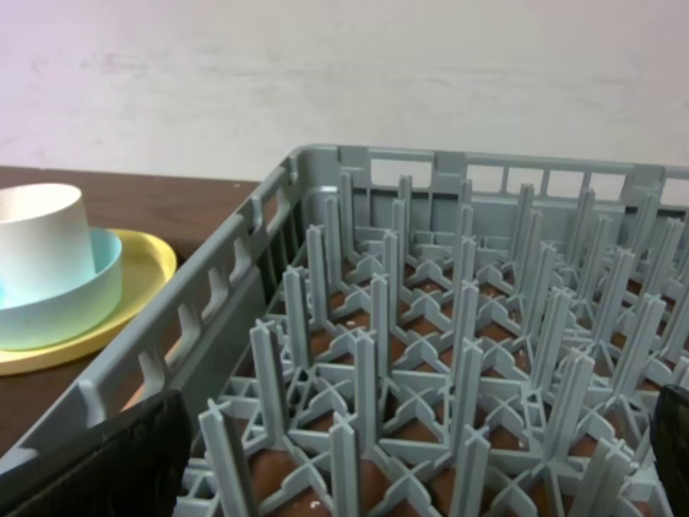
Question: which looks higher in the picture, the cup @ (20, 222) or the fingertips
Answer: The cup @ (20, 222).

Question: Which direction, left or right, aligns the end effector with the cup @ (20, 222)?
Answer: Left.

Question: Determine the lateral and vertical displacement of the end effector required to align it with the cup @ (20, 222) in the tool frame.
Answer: Left 258 millimetres / down 34 millimetres.

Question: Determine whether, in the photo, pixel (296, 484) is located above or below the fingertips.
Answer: Below.

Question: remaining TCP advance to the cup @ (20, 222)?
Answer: 215 millimetres.

